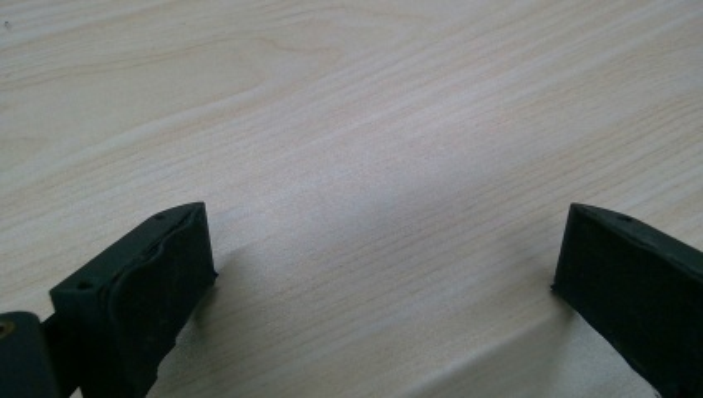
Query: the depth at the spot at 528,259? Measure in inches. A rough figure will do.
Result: 4
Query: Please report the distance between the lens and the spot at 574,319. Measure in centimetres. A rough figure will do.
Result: 9
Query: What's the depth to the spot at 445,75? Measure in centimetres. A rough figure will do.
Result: 13
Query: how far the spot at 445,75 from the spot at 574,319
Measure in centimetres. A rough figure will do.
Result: 9
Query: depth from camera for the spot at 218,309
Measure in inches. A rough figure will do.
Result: 4
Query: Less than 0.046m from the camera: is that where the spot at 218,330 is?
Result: Nope.
